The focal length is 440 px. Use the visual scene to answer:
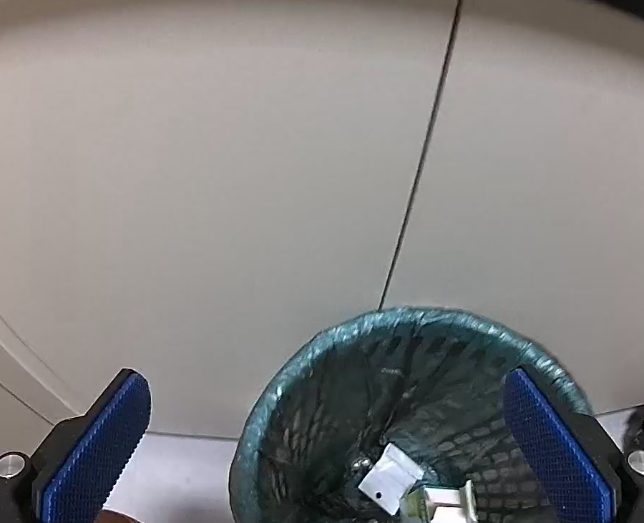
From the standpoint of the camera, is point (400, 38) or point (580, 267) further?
point (580, 267)

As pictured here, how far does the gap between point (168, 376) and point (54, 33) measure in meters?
0.389

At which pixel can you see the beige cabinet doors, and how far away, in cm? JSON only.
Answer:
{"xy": [157, 184], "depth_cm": 24.8}

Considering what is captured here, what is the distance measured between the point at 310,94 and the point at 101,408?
0.565 feet

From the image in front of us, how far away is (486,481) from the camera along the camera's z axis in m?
0.403

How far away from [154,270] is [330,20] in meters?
0.220

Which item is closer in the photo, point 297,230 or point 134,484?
point 297,230

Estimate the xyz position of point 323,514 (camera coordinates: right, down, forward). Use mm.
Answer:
(1, 284, 437)

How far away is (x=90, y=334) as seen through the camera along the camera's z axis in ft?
1.286

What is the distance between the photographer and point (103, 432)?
0.081 m

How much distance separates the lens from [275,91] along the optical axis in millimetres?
204

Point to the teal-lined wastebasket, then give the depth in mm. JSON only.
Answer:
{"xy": [256, 450], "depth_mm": 271}

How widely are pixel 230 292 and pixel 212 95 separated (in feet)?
0.563

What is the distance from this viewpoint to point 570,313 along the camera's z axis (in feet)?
1.208

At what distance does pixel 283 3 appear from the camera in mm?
168

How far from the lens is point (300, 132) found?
0.224 meters

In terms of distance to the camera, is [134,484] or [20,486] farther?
[134,484]

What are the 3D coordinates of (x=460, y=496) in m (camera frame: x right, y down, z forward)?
(0.141, 0.241, 0.389)

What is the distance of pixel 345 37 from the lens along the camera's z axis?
182 mm
